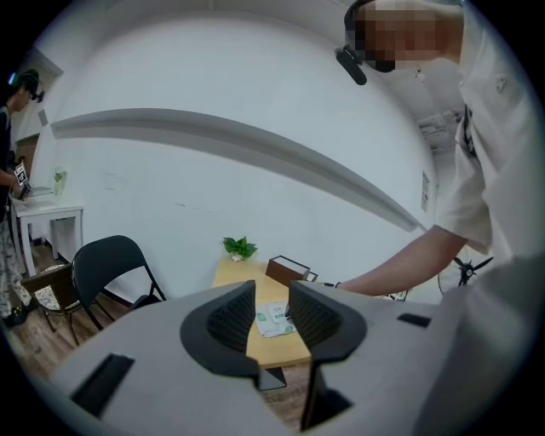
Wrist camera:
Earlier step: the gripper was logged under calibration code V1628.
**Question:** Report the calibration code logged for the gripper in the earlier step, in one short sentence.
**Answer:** The gripper's calibration code was V1628.

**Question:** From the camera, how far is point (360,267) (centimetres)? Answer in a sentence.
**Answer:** As far as I can tell, point (360,267) is 112.6 cm from the camera.

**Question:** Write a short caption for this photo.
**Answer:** Gripper view of a white-walled room

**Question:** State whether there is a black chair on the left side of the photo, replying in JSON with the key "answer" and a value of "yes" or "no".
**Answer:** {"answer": "yes"}

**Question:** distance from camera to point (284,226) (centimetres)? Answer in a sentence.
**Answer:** Along the camera's viewing axis, point (284,226) is 86.4 cm out.

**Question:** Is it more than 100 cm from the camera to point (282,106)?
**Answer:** No.

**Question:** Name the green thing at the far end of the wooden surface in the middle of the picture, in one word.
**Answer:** Plant

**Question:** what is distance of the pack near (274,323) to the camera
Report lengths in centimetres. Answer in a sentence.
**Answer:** The pack near (274,323) appears at a camera distance of 32.5 cm.

